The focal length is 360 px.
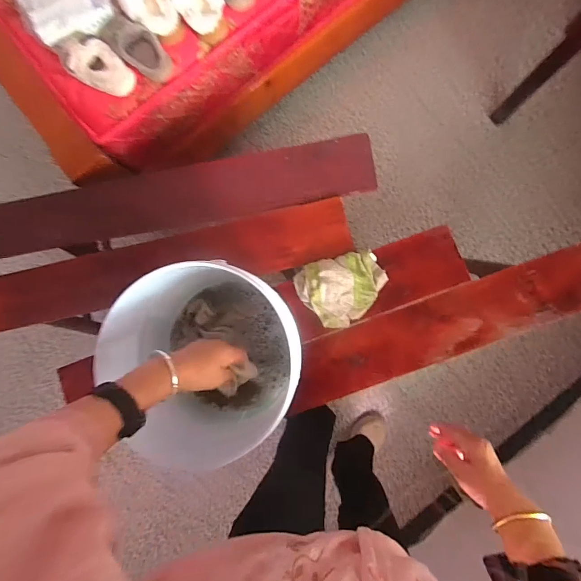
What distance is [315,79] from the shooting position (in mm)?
1404

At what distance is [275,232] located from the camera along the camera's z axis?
0.909 meters

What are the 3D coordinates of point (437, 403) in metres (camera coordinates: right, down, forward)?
(0.543, 0.413, 1.337)

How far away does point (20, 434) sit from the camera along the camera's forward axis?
32.4 cm

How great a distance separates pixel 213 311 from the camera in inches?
29.20

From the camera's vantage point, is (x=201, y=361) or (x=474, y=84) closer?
(x=201, y=361)

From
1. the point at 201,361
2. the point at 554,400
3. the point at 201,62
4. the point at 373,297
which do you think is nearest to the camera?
the point at 201,361

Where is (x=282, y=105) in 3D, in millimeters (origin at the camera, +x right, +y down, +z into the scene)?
(-32, -749, 1407)

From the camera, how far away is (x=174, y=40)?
2.988 feet

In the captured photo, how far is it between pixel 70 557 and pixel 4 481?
0.094 meters

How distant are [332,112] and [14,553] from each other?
1514mm

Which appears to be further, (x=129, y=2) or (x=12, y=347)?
(x=12, y=347)

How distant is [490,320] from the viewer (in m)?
0.832

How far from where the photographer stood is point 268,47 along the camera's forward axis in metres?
1.054

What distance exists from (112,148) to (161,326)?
598mm

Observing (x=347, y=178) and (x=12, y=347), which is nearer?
(x=347, y=178)

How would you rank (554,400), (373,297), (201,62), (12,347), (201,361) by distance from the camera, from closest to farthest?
(201,361)
(373,297)
(201,62)
(554,400)
(12,347)

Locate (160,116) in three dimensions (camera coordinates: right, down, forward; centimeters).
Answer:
(-36.6, -49.1, 98.6)

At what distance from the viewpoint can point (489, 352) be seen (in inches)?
51.55

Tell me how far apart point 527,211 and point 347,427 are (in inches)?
41.73

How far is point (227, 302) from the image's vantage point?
28.94 inches

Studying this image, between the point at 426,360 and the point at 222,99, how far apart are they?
96.4cm

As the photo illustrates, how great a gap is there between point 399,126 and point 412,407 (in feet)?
3.539
